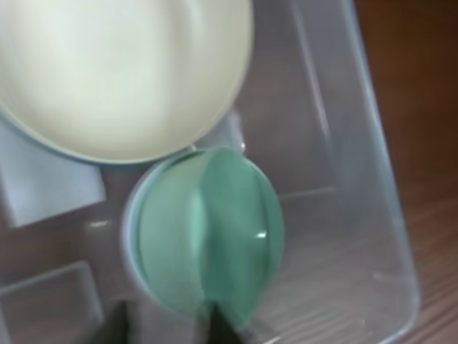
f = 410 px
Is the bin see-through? Yes, the bin is made of clear plastic.
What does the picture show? A blurry view from above of a cream-colored round dish and a green cup-like object in a plastic container on a brown wooden surface.
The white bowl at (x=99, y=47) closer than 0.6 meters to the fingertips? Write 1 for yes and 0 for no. 1
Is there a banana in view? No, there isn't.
